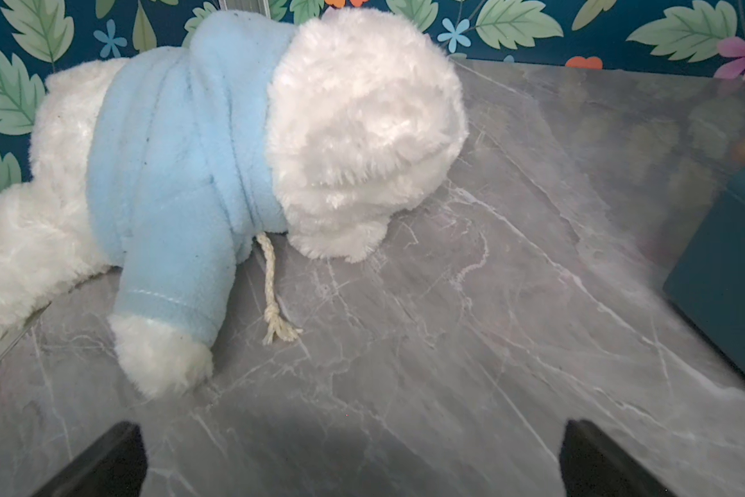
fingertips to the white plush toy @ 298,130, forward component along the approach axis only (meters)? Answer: 0.104
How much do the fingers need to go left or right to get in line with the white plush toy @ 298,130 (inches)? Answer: 1.0 to the left
